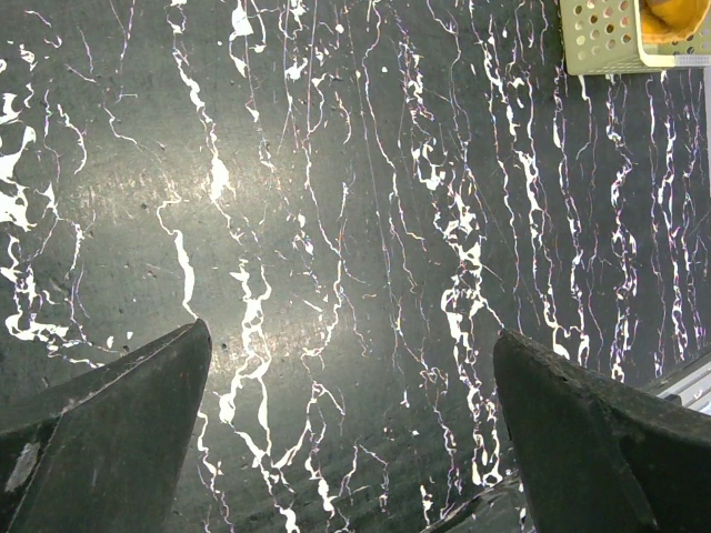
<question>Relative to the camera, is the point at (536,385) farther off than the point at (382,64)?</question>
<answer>no</answer>
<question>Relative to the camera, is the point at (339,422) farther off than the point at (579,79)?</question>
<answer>no</answer>
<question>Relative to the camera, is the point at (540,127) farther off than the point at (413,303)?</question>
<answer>yes</answer>
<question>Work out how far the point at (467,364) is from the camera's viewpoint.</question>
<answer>461 mm</answer>
